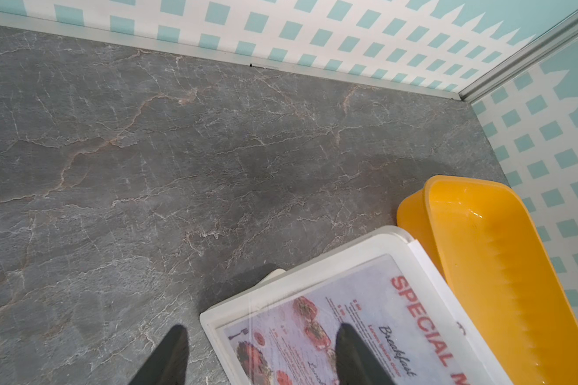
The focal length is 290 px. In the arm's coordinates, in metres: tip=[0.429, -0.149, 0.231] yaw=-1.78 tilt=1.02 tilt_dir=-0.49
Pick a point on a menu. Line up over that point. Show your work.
Menu: pixel (283, 338)
Where the gripper would land: (163, 341)
Error right in the image: about 0.069 m
Error up in the image: about 0.001 m
Image right, in the arm's axes = (cos(yaw), sin(yaw)) = (cos(-1.78), sin(-1.78)) = (-0.208, -0.978)
Image up, in the arm's axes = (-sin(yaw), cos(yaw)) = (0.978, -0.208)
Move = error right * image right + error up * image up = 0.069 * (-0.208, -0.978) + 0.001 * (0.978, -0.208) = (-0.013, -0.068) m
Goal = tip + move = (0.429, -0.149) + (-0.013, -0.068) = (0.416, -0.217) m
Distance to move = sqrt((-0.013)^2 + (-0.068)^2) = 0.069 m
Lined up before the move (within 0.02 m)? 0.069 >= 0.02, so no
